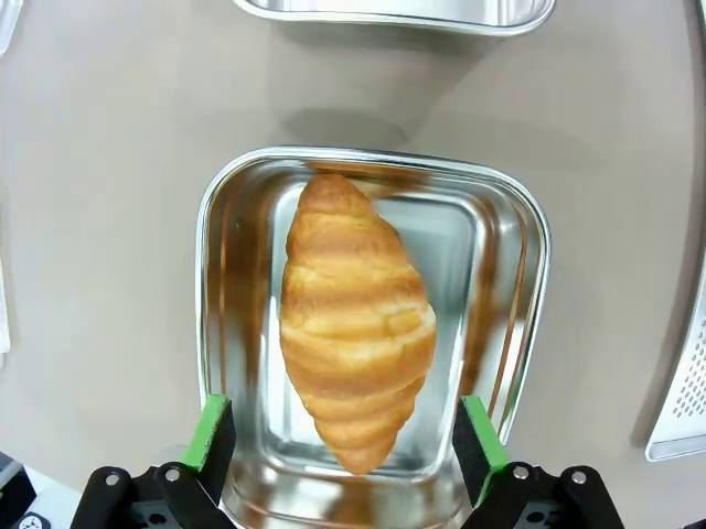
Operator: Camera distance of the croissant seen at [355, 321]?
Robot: 6.1 in.
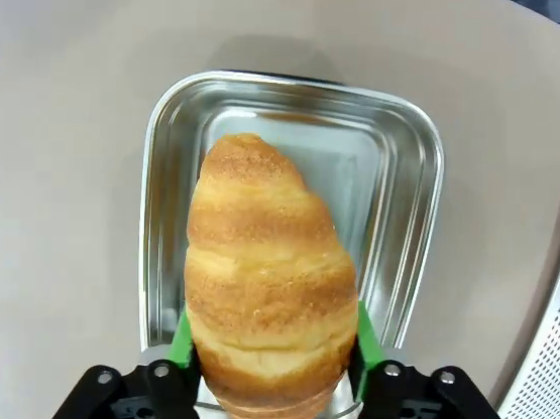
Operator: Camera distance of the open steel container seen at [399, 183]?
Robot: 7.3 in.
